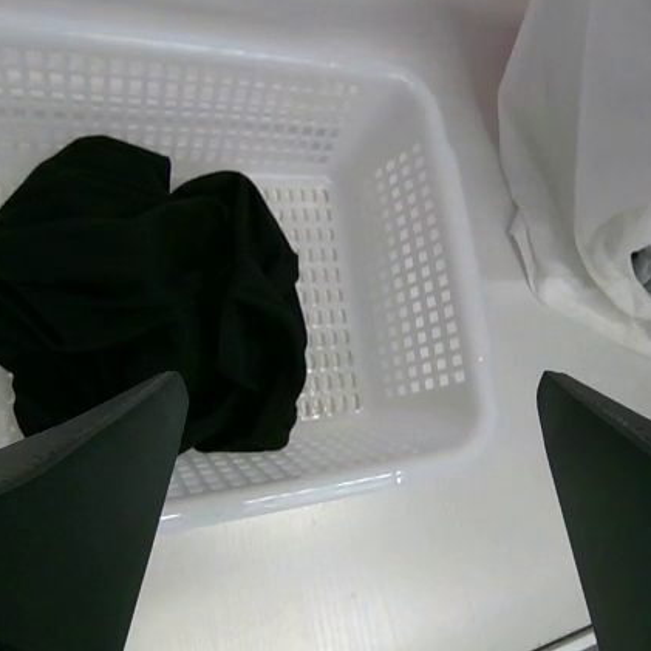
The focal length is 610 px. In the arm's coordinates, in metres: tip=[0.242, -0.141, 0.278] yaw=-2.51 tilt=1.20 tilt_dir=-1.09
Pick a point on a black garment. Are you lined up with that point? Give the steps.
Black garment: pixel (132, 305)
Spot straight below the gripper: (221, 445)
Error right in the image ≈ -0.055 m
Error up in the image ≈ 0.062 m
Image right, in the arm's axes = (cos(yaw), sin(yaw)) = (cos(-2.51), sin(-2.51)) = (-0.807, -0.590)
Image up, in the arm's axes = (-sin(yaw), cos(yaw)) = (0.590, -0.807)
Move = error right * image right + error up * image up = -0.055 * (-0.807, -0.590) + 0.062 * (0.590, -0.807) = (0.081, -0.018) m
New position = tip + move = (0.242, -0.141) + (0.081, -0.018) = (0.323, -0.159) m
Distance to move = sqrt(0.081^2 + (-0.018)^2) = 0.083 m
Lined up (within 0.02 m)? 0.083 >= 0.02, so no
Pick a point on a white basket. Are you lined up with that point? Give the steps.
White basket: pixel (433, 228)
Spot straight below the gripper: (221, 445)
Error right in the image ≈ 0.123 m
Error up in the image ≈ 0.141 m
Image right, in the arm's axes = (cos(yaw), sin(yaw)) = (cos(-2.51), sin(-2.51)) = (-0.807, -0.590)
Image up, in the arm's axes = (-sin(yaw), cos(yaw)) = (0.590, -0.807)
Move = error right * image right + error up * image up = 0.123 * (-0.807, -0.590) + 0.141 * (0.590, -0.807) = (-0.016, -0.186) m
New position = tip + move = (0.242, -0.141) + (-0.016, -0.186) = (0.226, -0.327) m
Distance to move = sqrt((-0.016)^2 + (-0.186)^2) = 0.187 m
Lined up (within 0.02 m)? 0.187 >= 0.02, so no
